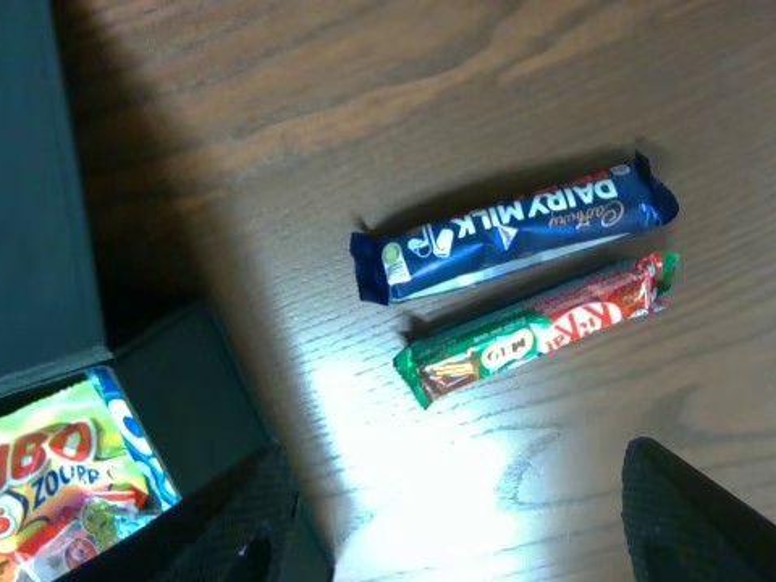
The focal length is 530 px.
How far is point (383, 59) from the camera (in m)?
0.23
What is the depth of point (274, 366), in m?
0.27
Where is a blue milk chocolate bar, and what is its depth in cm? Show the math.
Location: (459, 251)
Edge pixels: (356, 275), (667, 187)
Span in pixels = sqrt((667 - 356)^2 + (275 - 187)^2) = 323 px
True span ≈ 14.3 cm
Distance = focal length * true span / span in pixels = 530 * 14.3 / 323 = 23.5 cm
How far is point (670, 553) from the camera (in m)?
0.08
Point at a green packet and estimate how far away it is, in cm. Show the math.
Location: (492, 345)
Edge pixels: (405, 381), (676, 267)
Span in pixels = sqrt((676 - 405)^2 + (381 - 267)^2) = 294 px
True span ≈ 13.9 cm
Distance = focal length * true span / span in pixels = 530 * 13.9 / 294 = 25.1 cm
